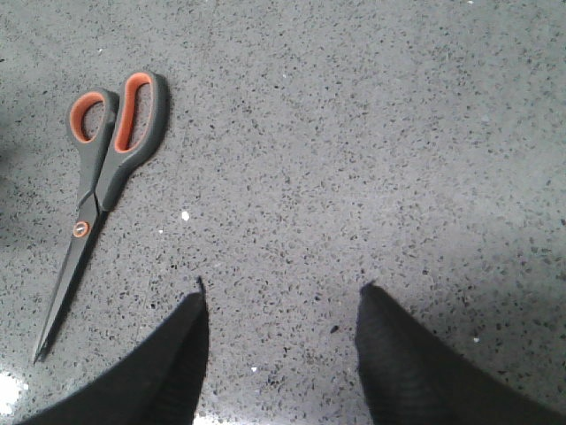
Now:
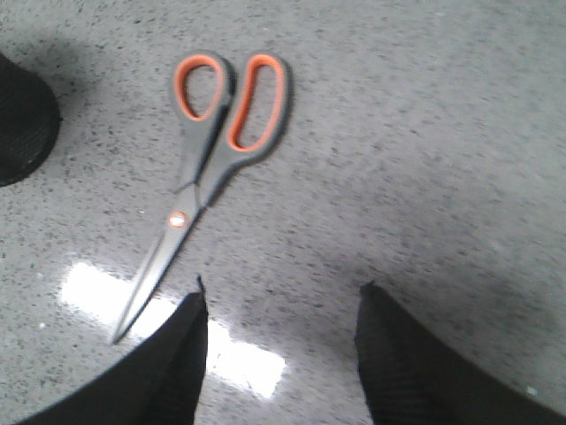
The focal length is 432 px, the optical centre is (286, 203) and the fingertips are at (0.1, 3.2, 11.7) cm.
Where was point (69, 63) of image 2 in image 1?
out of view
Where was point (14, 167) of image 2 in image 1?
out of view
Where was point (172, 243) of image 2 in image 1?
[78, 251]
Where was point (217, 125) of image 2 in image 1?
[106, 140]
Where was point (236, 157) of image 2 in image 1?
[123, 158]
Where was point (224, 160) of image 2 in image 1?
[114, 165]
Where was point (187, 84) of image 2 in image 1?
[84, 122]
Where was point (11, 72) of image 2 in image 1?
out of view
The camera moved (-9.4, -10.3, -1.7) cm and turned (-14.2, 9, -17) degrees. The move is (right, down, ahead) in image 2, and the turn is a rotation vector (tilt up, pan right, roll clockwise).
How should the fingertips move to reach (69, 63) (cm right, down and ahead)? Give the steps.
Same point in image 1: out of view, so can't triangulate
Depth by eye ≈ 29.3 cm
Right of the camera ≈ -14.5 cm
Down from the camera ≈ -9.4 cm
From the fingertips = (right, down, depth) - fingertips = (-14.5, -9.4, 29.3) - (0.1, 3.2, 11.7) = (-14.6, -12.6, 17.6) cm
Would closing now pinch that exact spot? no
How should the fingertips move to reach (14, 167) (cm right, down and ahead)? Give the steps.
Same point in image 1: out of view, so can't triangulate
Depth by eye ≈ 27.1 cm
Right of the camera ≈ -16.8 cm
Down from the camera ≈ -2.2 cm
From the fingertips = (right, down, depth) - fingertips = (-16.8, -2.2, 27.1) - (0.1, 3.2, 11.7) = (-16.9, -5.4, 15.4) cm
Would closing now pinch that exact spot? no
